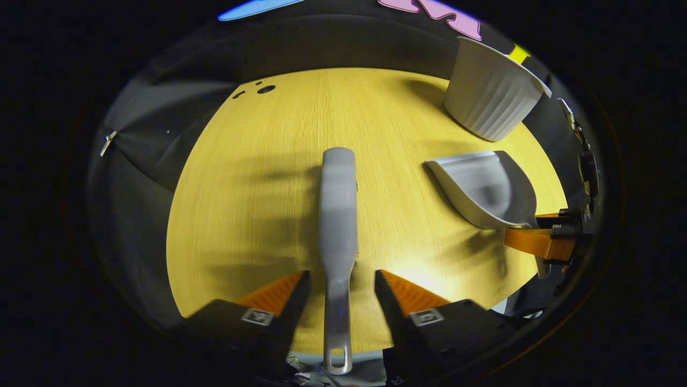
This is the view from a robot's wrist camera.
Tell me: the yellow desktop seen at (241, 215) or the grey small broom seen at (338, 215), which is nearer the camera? the grey small broom
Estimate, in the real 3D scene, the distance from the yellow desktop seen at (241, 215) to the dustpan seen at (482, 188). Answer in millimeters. 371 mm
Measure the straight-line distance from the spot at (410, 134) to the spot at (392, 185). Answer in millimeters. 122 mm
